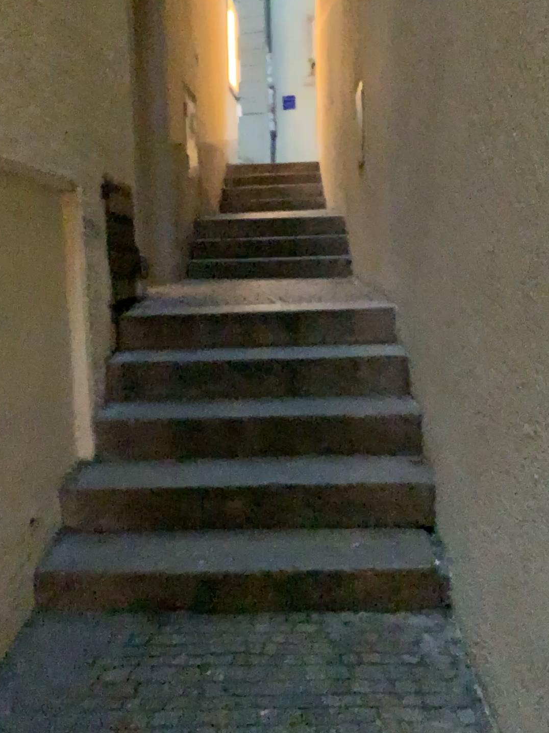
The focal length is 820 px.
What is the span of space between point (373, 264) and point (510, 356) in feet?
10.2

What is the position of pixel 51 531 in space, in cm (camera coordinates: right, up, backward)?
(-80, -59, -295)

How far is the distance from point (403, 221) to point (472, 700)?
5.91 feet

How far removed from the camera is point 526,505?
1.66 m

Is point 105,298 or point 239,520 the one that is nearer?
point 239,520

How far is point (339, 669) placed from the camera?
2276 millimetres

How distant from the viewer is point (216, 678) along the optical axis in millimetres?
2265

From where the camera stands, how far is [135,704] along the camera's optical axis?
7.09 feet

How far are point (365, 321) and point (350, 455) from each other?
82cm

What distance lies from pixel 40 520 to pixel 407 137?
195cm

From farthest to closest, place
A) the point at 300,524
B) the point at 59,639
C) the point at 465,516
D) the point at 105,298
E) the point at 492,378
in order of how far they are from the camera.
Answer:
the point at 105,298 → the point at 300,524 → the point at 59,639 → the point at 465,516 → the point at 492,378

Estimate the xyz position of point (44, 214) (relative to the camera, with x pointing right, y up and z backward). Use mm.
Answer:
(-854, 563, -3000)

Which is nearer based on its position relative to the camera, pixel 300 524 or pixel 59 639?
pixel 59 639

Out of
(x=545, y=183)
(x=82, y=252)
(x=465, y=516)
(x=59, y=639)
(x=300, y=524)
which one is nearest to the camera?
(x=545, y=183)

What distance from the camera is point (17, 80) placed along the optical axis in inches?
99.1

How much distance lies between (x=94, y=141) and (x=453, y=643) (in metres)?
2.64

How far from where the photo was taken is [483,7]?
1.88 m

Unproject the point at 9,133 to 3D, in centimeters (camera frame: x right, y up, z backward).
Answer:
(-81, 71, -246)

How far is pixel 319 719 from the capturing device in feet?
6.82

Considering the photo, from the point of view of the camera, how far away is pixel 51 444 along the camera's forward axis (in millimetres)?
3112

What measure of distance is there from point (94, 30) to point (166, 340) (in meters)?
1.46

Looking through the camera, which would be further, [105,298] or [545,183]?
[105,298]

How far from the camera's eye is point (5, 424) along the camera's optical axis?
257 centimetres
